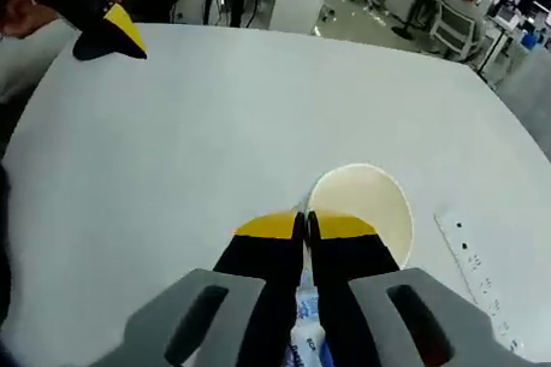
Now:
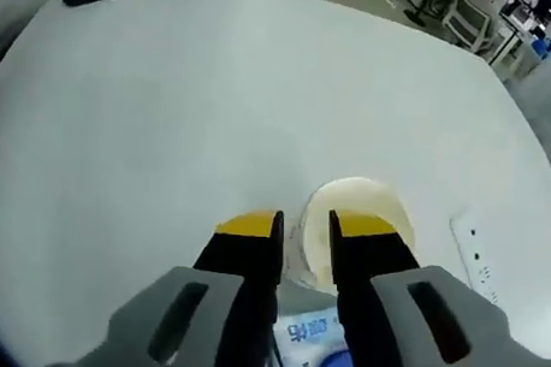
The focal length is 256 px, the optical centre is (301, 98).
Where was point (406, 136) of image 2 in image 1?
[386, 148]
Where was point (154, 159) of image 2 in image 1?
[176, 184]
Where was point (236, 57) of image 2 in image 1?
[233, 97]
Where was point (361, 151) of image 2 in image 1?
[345, 164]
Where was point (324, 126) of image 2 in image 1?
[312, 148]
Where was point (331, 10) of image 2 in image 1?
[313, 44]
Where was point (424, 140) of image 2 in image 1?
[404, 149]
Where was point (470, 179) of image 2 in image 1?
[454, 179]
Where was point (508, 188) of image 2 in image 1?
[495, 182]
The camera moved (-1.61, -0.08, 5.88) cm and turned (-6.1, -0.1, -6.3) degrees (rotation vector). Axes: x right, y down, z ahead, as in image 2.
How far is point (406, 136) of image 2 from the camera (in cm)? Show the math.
Same point in image 1: (386, 148)
Lens distortion: too large to triangulate
Depth by eye ≈ 32.1 cm
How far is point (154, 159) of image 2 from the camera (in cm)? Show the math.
Same point in image 1: (176, 184)
Lens distortion: too large to triangulate
Depth by eye ≈ 18.7 cm
